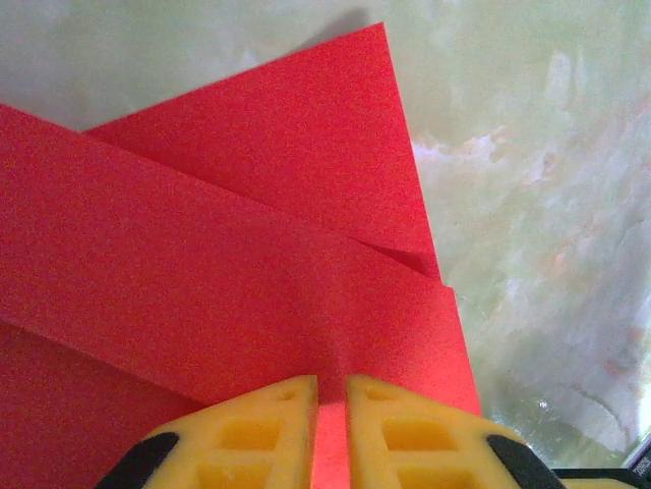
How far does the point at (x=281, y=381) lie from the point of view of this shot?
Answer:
3.3 inches
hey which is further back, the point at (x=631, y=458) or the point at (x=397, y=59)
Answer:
the point at (x=631, y=458)
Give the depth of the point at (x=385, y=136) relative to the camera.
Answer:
3.3 inches
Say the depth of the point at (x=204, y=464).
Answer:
2.3 inches
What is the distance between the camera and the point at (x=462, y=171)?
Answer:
4.1 inches
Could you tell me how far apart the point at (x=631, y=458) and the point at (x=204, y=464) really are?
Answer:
16.6 inches
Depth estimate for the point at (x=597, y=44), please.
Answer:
4.9 inches
